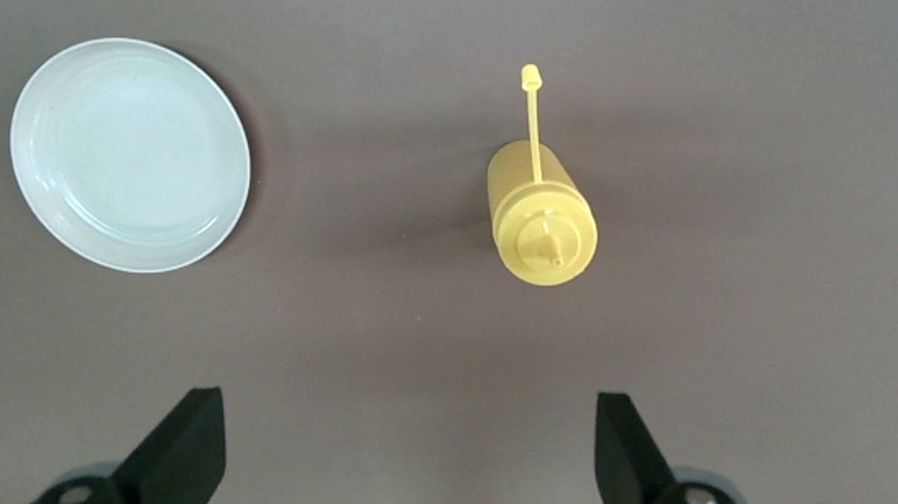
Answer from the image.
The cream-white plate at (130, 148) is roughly 7.9 in across.
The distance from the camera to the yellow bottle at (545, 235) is 14.9 in.
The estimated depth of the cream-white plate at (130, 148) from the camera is 21.2 in.
